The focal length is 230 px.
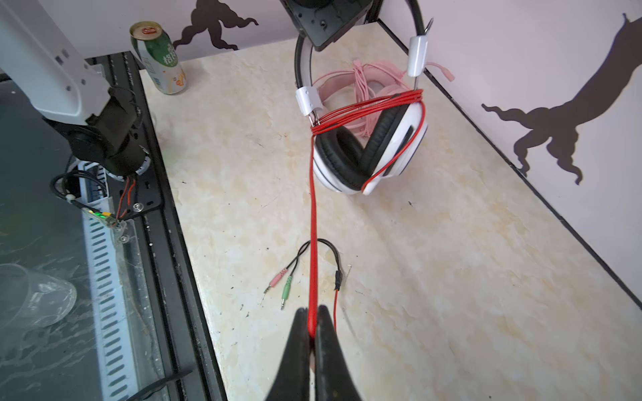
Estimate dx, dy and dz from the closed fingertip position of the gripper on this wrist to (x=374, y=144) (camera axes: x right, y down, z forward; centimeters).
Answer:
(7.7, -10.1, 17.7)

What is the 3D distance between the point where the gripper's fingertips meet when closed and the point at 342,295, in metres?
0.302

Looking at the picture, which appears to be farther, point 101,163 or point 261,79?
point 261,79

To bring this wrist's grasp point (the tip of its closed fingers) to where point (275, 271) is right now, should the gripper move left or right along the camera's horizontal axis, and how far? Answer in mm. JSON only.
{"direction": "left", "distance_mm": 59}

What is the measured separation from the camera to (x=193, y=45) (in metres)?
0.604

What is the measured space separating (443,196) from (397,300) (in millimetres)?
232

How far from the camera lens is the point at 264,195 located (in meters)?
0.429

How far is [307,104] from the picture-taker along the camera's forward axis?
299 mm

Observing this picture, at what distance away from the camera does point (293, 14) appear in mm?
208

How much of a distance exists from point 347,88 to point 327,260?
0.414m

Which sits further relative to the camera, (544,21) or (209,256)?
(544,21)

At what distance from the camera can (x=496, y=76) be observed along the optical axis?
54.1 cm

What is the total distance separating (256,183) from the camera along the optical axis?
0.438 meters

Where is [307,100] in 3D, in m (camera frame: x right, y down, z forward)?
(-0.006, -0.110, 0.298)

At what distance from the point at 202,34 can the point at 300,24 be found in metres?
0.530

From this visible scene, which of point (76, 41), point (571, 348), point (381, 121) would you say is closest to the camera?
point (381, 121)

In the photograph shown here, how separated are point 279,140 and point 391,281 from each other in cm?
33.8

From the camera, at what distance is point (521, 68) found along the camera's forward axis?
0.499 m

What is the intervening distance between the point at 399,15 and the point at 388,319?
79.4 cm

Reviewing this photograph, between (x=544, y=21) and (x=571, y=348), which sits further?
(x=544, y=21)

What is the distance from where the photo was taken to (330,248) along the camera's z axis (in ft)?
1.314

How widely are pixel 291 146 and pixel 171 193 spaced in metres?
0.243

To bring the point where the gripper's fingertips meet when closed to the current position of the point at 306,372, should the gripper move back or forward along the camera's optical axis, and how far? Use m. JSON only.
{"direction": "back", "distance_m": 0.032}

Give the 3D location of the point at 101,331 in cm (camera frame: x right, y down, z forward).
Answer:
(-28.8, 18.3, 31.0)

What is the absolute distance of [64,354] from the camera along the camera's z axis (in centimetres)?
29.5

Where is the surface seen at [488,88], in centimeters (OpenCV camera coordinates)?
(44.3, -23.8, 56.3)

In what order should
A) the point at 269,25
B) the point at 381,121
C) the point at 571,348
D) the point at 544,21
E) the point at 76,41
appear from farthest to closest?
the point at 269,25, the point at 76,41, the point at 544,21, the point at 571,348, the point at 381,121
